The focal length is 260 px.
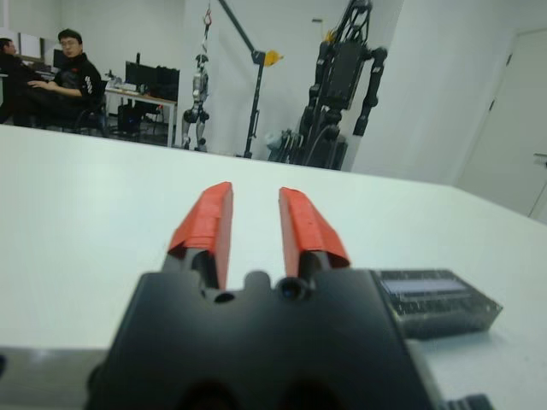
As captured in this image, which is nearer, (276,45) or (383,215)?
(383,215)

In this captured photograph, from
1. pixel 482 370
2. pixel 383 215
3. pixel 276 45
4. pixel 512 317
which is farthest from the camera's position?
pixel 276 45

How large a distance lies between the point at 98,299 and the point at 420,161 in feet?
7.941

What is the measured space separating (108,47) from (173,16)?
32.13 inches

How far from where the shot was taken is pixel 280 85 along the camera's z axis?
7.638ft

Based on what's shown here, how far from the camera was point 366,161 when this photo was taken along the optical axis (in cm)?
208.9

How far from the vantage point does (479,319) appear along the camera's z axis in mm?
198

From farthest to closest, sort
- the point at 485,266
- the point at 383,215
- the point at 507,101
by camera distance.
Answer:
the point at 507,101 > the point at 383,215 > the point at 485,266

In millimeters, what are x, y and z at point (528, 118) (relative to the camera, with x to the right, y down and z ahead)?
(1670, -594, 1517)

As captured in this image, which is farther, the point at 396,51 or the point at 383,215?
the point at 396,51

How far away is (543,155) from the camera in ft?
4.575

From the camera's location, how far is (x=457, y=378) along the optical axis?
0.162m

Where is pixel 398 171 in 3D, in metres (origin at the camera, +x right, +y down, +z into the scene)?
(1.162, -0.358, 2.109)

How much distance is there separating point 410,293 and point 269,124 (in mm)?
2428

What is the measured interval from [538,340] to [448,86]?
227.9 cm

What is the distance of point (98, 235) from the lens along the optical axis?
27.0cm

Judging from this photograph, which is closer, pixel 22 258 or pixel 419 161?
pixel 22 258

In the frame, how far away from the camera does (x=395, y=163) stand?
208.7cm

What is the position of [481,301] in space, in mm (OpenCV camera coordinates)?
(183, 71, 206)

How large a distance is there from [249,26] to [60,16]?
2.285 m

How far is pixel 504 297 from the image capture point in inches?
10.25

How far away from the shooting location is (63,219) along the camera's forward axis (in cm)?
29.1

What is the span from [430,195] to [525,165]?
1.449m
